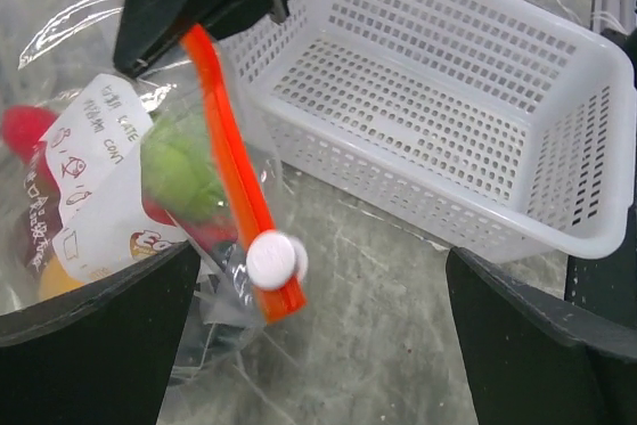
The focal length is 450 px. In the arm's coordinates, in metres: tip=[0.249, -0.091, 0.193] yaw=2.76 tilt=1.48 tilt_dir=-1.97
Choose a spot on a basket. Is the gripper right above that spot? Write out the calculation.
Basket: at (444, 100)
Where the gripper would land: (285, 382)
Offset right in the picture ≈ 0.149 m
Offset up in the picture ≈ 0.297 m
Picture right, in the arm's axes = (cos(yaw), sin(yaw)) = (cos(2.76), sin(2.76)) = (-0.928, 0.372)
Picture up, in the arm's axes = (-sin(yaw), cos(yaw)) = (-0.372, -0.928)
Move = offset right * picture right + offset up * picture up = 0.149 * (-0.928, 0.372) + 0.297 * (-0.372, -0.928) = (-0.249, -0.220) m
New position = tip + move = (0.249, -0.091) + (-0.249, -0.220) = (0.000, -0.311) m
Distance to move = sqrt((-0.249)^2 + (-0.220)^2) = 0.332 m
Lined up (within 0.02 m)? 0.332 >= 0.02, so no
